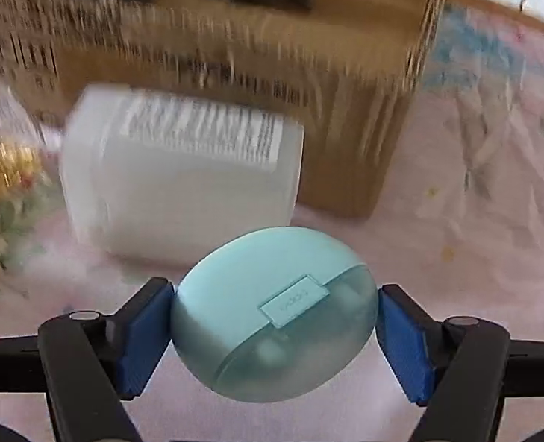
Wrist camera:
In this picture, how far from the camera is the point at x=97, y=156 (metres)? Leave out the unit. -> 0.180
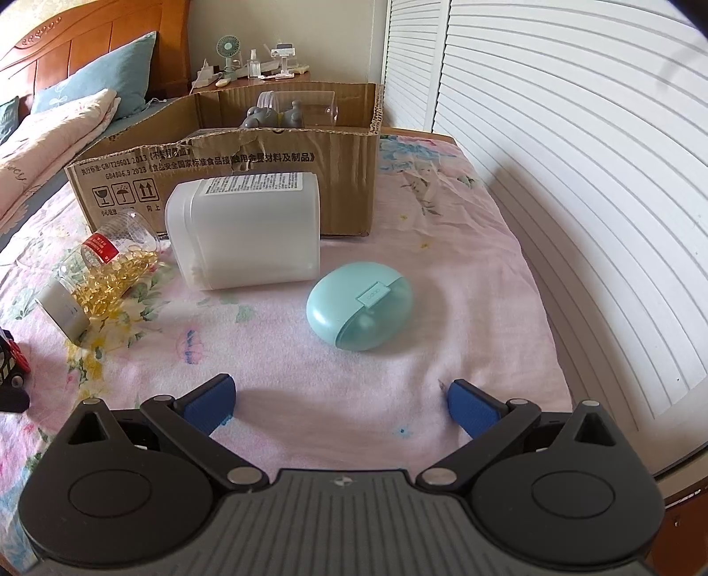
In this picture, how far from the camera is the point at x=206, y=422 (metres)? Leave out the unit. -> 0.101
